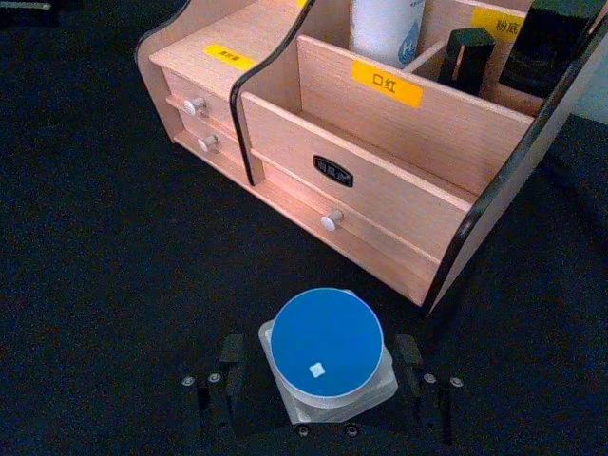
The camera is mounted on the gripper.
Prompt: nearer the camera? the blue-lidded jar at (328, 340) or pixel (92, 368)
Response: The blue-lidded jar at (328, 340).

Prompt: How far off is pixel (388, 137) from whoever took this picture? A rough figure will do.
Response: 25 cm.

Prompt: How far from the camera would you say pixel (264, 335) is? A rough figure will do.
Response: 22 cm.

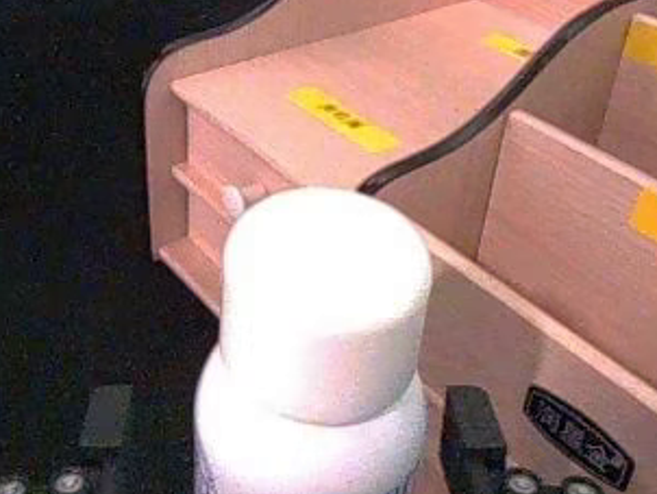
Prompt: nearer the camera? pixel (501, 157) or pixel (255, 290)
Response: Pixel (255, 290).

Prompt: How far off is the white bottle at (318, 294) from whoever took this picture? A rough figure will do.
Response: 14 cm.

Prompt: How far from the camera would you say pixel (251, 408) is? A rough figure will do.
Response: 15 cm.

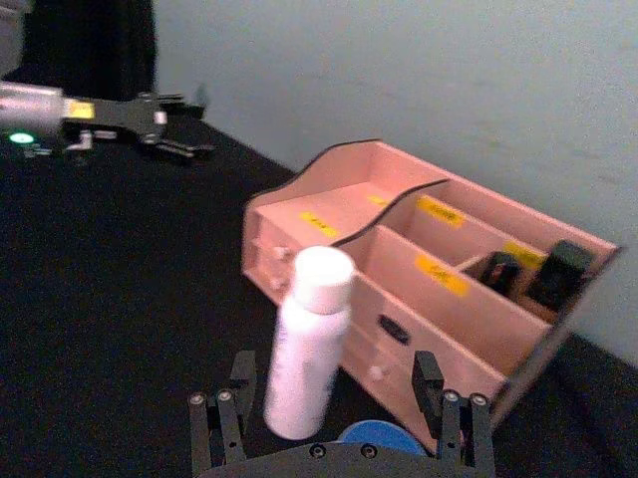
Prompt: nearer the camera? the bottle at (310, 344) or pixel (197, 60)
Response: The bottle at (310, 344).

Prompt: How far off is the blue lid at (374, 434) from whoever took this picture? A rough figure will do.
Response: 24 cm.

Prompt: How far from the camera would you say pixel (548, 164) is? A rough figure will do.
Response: 42 cm.

